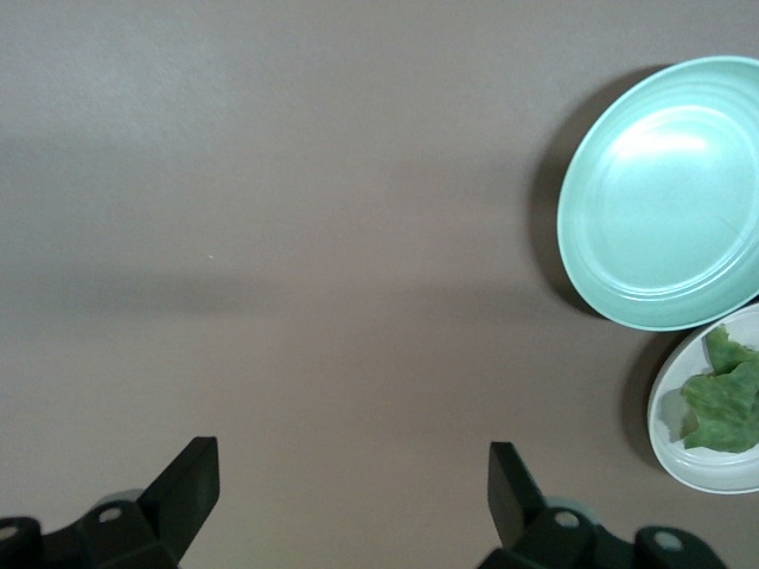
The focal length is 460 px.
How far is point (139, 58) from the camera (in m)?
0.305
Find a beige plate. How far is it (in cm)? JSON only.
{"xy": [701, 468], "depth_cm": 42.9}
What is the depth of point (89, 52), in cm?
30.2
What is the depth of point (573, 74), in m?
0.322
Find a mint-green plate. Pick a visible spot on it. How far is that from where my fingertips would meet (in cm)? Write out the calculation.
Where the fingertips would meet: at (354, 463), depth ≈ 16.4 cm
Mint-green plate: at (664, 202), depth ≈ 35.1 cm
Ahead = object depth − fingertip depth = 35.1 − 16.4 = 18.7 cm
Right of the fingertips ≈ 22.7 cm
Down from the fingertips ≈ -13.0 cm
Total distance = √(ahead² + right² + down²) = √(18.7² + 22.7² + (-13.0)²) = 32.2 cm
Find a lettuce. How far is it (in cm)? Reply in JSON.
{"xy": [724, 402], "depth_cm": 40.0}
